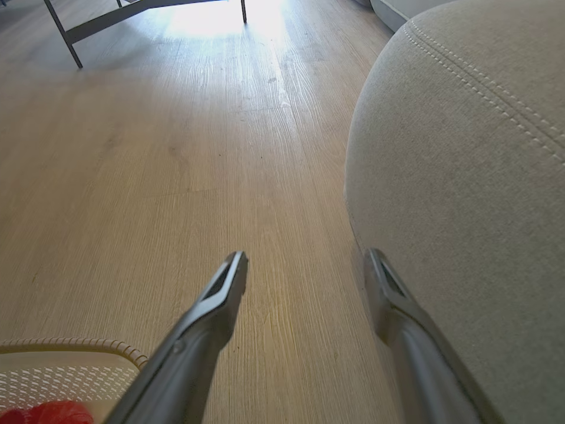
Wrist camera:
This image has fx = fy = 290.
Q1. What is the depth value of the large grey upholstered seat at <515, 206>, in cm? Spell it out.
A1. thirteen centimetres

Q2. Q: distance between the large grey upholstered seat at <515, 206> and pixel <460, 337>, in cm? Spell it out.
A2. eight centimetres

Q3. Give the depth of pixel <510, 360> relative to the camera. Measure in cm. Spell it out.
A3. thirteen centimetres

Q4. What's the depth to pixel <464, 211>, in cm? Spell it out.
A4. sixteen centimetres

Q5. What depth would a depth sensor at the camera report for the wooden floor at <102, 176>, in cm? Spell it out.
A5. sixty-seven centimetres

